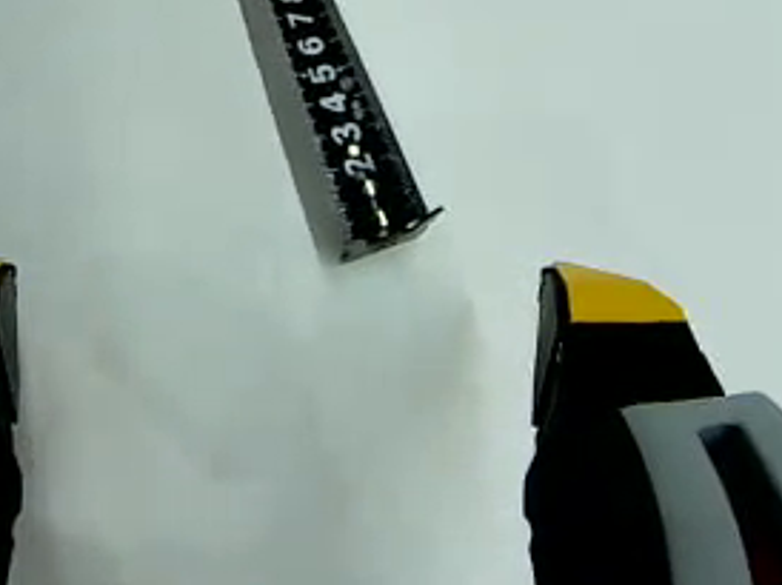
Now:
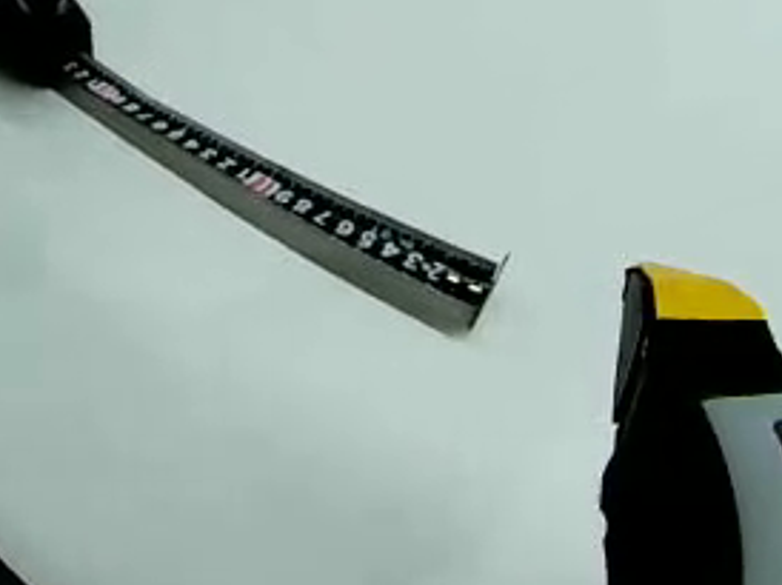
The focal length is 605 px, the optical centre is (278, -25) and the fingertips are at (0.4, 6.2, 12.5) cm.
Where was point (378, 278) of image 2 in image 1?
[294, 131]
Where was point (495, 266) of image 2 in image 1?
[420, 212]
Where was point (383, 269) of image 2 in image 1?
[304, 125]
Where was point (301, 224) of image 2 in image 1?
[270, 14]
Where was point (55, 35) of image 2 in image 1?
out of view
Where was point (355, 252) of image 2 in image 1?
[294, 83]
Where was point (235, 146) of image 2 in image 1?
out of view
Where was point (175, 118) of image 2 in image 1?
out of view
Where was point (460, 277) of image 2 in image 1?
[377, 195]
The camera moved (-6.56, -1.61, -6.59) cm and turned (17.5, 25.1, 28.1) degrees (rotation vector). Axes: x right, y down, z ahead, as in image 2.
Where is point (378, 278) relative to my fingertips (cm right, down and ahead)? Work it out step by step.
In image 1: (294, 131)
Lens distortion: significant, but it mostly cancels in the depth
With the camera's turn undone = (294, 131) rotated by (-17.5, -25.1, -28.1) degrees = (150, 404)
Parallax in x = 150 - 378 = -228 px
Pixels from centre = 150 - 278 = -128 px
Depth = (focal length * move right - pixels from centre * move ahead) / parallax = (605 * (-6.56) - (-128) * (-6.59)) / (-228) = (-3968.8 - 843.52) / (-228) = -4812.32 / (-228) = 21.1 cm
Right of the camera ~ 3.8 cm
Down from the camera ~ 11.7 cm
Offset = (right, down, depth) - fingertips = (3.8, 11.7, 21.1) - (0.4, 6.2, 12.5) = (3.4, 5.5, 8.6) cm
Between the fingers? no
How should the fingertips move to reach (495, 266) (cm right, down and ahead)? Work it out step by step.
In image 1: (420, 212)
Lens distortion: too large to triangulate
Depth ~ 19.5 cm
Right of the camera ~ 8.0 cm
Down from the camera ~ 10.8 cm
Offset = (right, down, depth) - fingertips = (8.0, 10.8, 19.5) - (0.4, 6.2, 12.5) = (7.6, 4.6, 7.0) cm
Between the fingers? no
